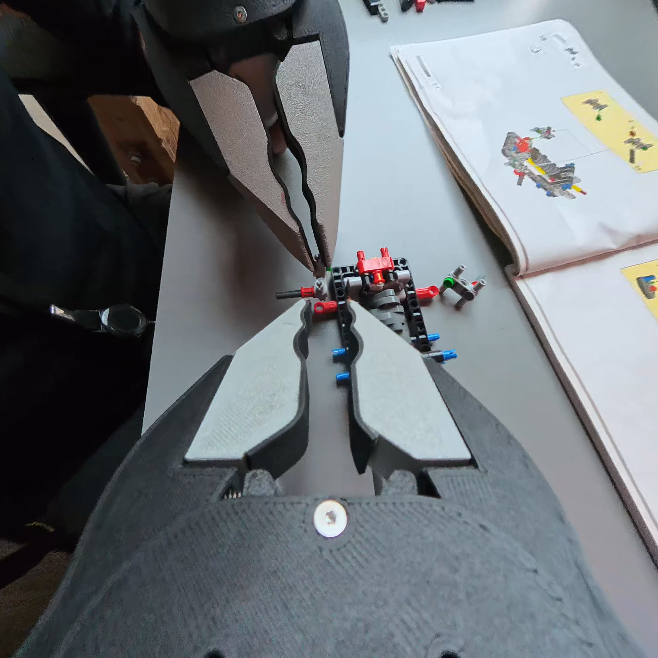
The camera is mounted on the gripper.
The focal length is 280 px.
| depth order the spot at (345, 54) vs the spot at (650, 393) - farther | The spot at (650, 393) |
| the spot at (209, 111) observed depth | 5 in |
| farther of the spot at (259, 448) and the spot at (375, 354) | The spot at (375, 354) |
| depth of the spot at (281, 330) | 4 in |
| est. distance the spot at (375, 354) to the spot at (259, 448) | 2 in |
| the spot at (236, 330) distance from viewpoint | 8 in |
| Euclidean the spot at (236, 330)–the spot at (345, 54) | 6 in |
